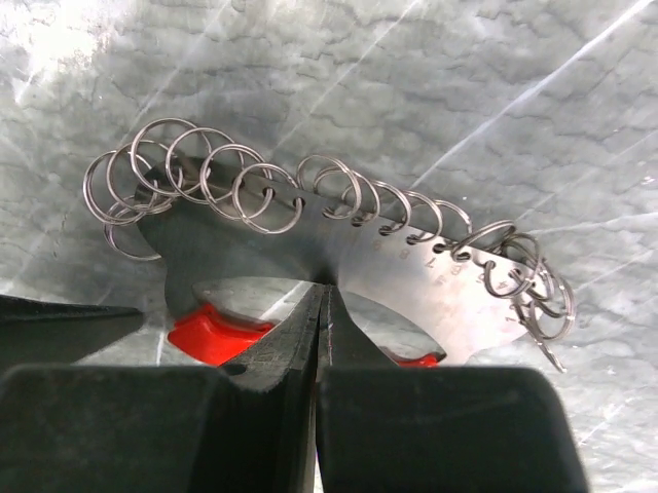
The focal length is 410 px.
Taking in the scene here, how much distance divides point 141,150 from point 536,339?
162 millimetres

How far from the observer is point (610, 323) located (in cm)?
15.7

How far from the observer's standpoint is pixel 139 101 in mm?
120

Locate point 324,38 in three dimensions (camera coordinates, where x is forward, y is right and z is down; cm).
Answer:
(10.9, -0.3, -5.6)

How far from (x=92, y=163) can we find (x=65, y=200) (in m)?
0.02

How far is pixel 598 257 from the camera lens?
14.2 cm

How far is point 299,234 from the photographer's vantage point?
0.14 meters

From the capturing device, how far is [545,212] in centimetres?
13.4

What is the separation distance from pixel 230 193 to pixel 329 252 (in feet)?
0.13

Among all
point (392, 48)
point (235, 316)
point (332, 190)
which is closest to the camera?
point (392, 48)

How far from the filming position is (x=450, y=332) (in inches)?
6.36

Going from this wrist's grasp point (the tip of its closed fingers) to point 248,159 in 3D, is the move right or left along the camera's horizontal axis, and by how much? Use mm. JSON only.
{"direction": "left", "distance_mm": 23}

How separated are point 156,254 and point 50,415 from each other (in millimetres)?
126

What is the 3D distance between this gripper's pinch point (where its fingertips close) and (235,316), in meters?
0.04

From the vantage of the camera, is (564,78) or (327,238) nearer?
(564,78)

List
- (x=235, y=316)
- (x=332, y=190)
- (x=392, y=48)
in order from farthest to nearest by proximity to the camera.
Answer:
(x=235, y=316)
(x=332, y=190)
(x=392, y=48)

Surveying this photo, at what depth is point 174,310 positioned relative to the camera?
0.530 feet

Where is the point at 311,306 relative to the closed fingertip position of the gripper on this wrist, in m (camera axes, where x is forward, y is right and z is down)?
(-0.030, -0.002, 0.000)

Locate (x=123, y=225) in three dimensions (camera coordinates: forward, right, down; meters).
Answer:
(0.143, -0.076, -0.007)

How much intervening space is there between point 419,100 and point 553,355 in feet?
0.40

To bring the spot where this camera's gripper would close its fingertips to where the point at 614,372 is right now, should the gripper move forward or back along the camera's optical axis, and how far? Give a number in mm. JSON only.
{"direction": "forward", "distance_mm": 22}

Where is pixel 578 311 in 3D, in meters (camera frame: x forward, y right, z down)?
(0.155, 0.093, 0.026)

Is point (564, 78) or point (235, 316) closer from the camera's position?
point (564, 78)

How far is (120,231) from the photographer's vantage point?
5.72 inches

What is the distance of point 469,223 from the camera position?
5.36 inches

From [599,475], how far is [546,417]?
0.804 feet
